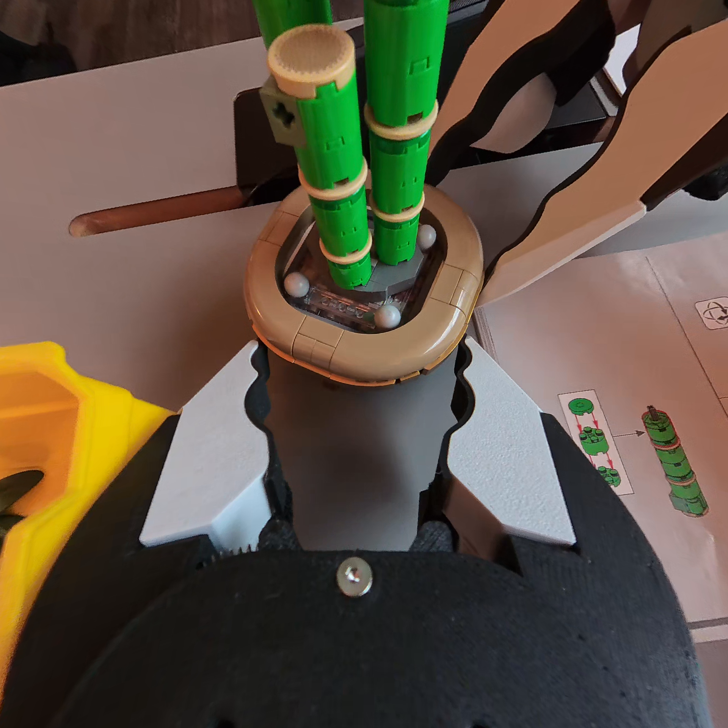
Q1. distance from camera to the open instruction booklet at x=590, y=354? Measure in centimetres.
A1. About 15.7 cm.

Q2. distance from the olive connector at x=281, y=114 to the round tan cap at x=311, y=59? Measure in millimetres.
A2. About 11 mm.

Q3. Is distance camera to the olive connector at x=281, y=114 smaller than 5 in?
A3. Yes.

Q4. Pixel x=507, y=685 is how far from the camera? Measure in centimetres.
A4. About 4.0 cm.

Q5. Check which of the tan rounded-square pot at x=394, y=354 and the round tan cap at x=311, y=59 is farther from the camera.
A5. The tan rounded-square pot.

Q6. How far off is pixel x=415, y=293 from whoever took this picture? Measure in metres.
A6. About 0.125 m.

